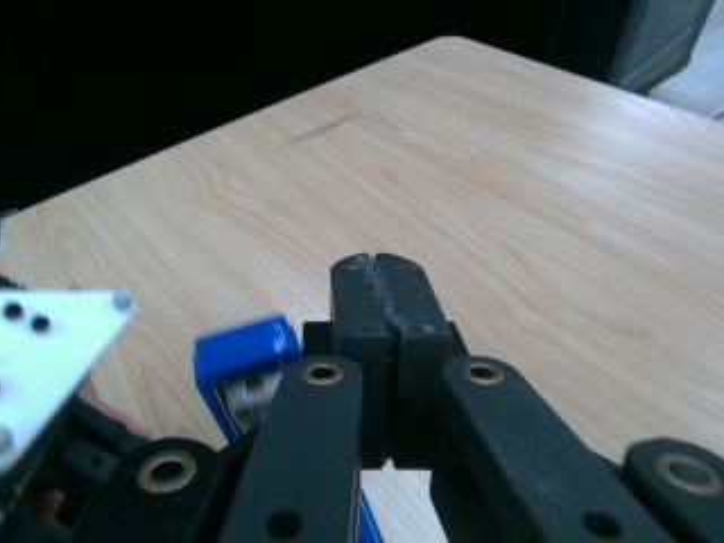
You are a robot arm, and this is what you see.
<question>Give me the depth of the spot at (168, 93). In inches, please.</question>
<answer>27.6 inches or so.</answer>
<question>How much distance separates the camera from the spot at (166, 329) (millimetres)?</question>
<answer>It's 290 millimetres away.</answer>
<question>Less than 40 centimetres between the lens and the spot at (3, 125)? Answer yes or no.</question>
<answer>no</answer>
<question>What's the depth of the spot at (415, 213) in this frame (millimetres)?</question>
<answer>354 millimetres.</answer>
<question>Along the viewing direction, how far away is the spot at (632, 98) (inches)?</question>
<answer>The depth is 17.9 inches.</answer>
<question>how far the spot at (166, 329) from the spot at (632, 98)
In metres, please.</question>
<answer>Close to 0.440 metres.</answer>
